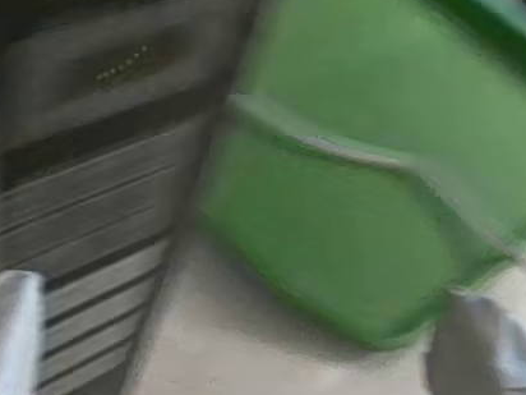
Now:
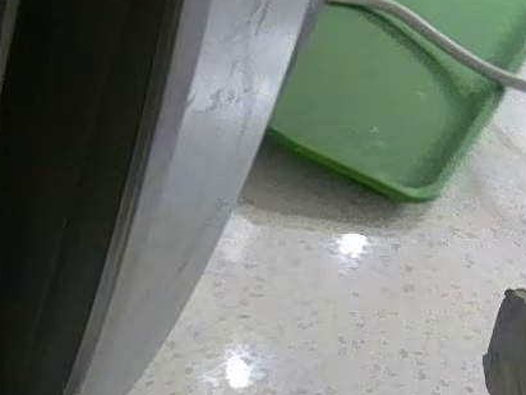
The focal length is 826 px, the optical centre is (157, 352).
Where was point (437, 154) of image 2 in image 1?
[418, 309]
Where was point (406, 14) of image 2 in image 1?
[435, 183]
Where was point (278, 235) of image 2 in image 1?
[249, 358]
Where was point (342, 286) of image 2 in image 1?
out of view
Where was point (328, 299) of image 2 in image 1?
out of view
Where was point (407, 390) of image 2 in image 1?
out of view
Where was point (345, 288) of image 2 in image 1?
out of view
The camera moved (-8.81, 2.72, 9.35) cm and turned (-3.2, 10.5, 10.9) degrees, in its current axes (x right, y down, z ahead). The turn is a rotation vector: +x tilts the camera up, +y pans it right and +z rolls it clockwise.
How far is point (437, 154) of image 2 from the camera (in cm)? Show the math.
Same point in image 1: (418, 309)
Lens distortion: small
With the camera's turn undone = (418, 309) rotated by (3.2, -10.5, -10.9) degrees = (244, 232)
Shift in x = 244 - 437 = -193 px
Pixels from centre = 244 - 157 = 87 px
Depth = (focal length × move right - pixels from centre × move ahead) / shift = (826 × (-8.81) - 87 × 9.35) / (-193) = (-7277.06 - 813.45) / (-193) = -8090.51 / (-193) = 41.9 cm
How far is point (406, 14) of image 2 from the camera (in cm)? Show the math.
Same point in image 1: (435, 183)
Lens distortion: small
With the camera's turn undone = (435, 183) rotated by (3.2, -10.5, -10.9) degrees = (238, 108)
Shift in x = 238 - 406 = -168 px
Pixels from centre = 238 - 157 = 81 px
Depth = (focal length × move right - pixels from centre × move ahead) / shift = (826 × (-8.81) - 81 × 9.35) / (-168) = (-7277.06 - 757.35) / (-168) = -8034.41 / (-168) = 47.8 cm
